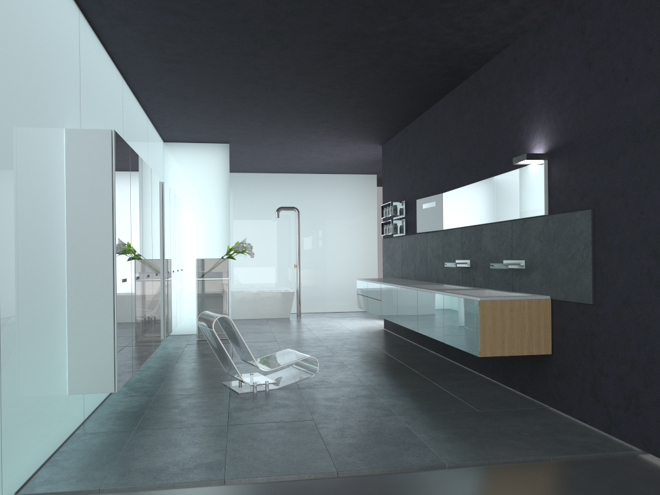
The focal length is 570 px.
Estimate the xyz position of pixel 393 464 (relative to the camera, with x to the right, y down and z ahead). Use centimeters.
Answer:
(45, 145, 406)

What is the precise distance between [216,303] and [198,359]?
2226 mm

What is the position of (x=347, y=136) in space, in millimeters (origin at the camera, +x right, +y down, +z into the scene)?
(326, -2348, 10909)

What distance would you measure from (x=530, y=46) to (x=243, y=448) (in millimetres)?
4749

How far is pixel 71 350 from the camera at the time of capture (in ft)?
15.6

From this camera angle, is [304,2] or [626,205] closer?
[626,205]

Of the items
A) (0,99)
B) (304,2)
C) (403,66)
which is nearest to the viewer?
(0,99)

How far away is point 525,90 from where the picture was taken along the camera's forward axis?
5939 millimetres

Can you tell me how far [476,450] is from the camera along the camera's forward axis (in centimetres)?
433

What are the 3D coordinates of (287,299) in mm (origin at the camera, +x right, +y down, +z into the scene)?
(-1047, 978, 14178)

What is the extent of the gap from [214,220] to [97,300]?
6.61 metres

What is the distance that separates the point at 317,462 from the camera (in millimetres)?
4115

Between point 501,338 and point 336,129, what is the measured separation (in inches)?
235

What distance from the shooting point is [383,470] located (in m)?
3.98

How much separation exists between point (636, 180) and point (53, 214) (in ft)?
14.6

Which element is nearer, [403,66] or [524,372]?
[524,372]

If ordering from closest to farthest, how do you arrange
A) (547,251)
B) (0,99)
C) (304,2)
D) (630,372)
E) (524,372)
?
(0,99) < (630,372) < (304,2) < (547,251) < (524,372)

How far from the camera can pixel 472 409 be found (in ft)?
18.0

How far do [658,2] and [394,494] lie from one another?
3.86 metres

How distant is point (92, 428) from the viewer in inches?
197

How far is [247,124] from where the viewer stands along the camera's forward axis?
385 inches

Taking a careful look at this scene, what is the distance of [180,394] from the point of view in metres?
6.26
